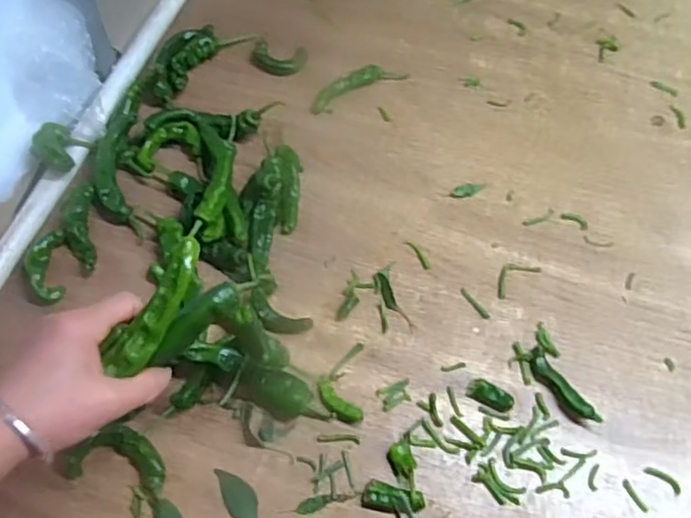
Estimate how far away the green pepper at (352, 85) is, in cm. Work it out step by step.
Edge pixels: (312, 113), (404, 74)
Actual span: about 11.2 cm
Apparent span = sqrt((404 - 312)^2 + (113 - 74)^2) = 100 px
Focal length: about 650 px
Distance from the camera = focal length * actual span / apparent span = 650 * 11.2 / 100 = 72.8 cm
